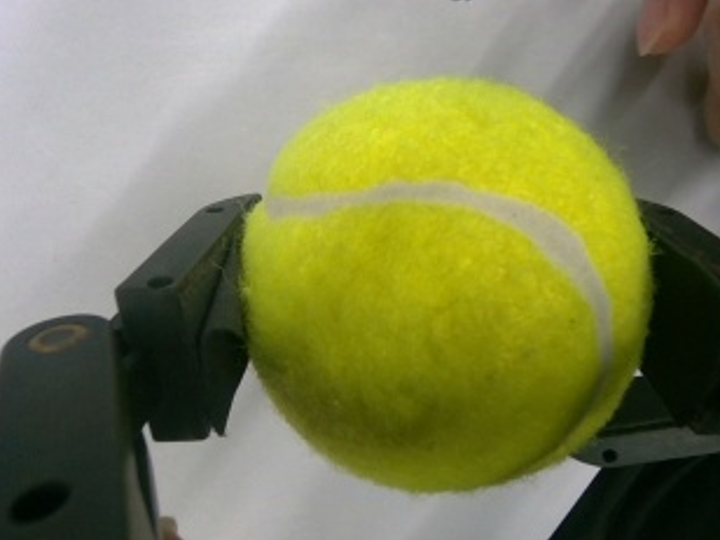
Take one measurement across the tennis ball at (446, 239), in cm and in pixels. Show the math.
Physical size ≈ 5.1 cm
Edges: (446, 80), (446, 489)
Apparent size = 489 − 80 = 409 px
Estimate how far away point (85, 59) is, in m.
0.133
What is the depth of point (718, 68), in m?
0.157
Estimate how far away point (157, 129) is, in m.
0.141
